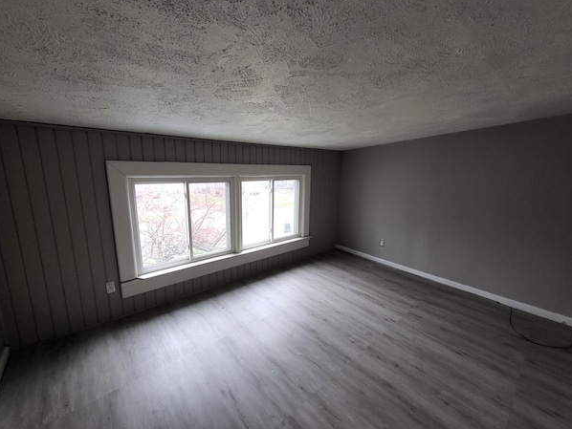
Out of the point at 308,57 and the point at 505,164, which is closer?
the point at 308,57

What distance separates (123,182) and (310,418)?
102 inches

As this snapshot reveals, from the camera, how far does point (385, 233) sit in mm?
3968

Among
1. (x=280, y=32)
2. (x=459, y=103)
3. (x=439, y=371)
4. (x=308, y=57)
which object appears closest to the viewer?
(x=280, y=32)

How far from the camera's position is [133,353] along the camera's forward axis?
2.09 m

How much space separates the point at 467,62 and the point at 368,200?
129 inches

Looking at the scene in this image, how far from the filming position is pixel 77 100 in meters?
1.32

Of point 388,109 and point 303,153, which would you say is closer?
point 388,109

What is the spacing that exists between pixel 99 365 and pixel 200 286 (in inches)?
49.3

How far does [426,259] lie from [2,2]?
423cm

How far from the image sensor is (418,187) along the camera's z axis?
347 centimetres

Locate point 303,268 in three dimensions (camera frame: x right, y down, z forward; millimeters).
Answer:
(297, 902, 3889)

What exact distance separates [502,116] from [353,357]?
8.53 feet

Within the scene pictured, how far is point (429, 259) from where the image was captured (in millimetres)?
3463

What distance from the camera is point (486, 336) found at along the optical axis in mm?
2319

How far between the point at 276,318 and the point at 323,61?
2.44 m

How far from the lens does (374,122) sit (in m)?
2.12

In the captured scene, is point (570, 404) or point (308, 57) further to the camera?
point (570, 404)

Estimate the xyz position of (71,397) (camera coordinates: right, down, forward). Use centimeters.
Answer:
(-152, 129, 168)

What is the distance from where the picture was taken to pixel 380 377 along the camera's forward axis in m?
1.86

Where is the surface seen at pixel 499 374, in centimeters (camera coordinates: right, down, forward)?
(173, 129, 190)

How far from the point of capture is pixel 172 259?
2.91 meters

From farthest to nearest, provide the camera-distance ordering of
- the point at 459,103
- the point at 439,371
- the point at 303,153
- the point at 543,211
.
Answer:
the point at 303,153, the point at 543,211, the point at 439,371, the point at 459,103
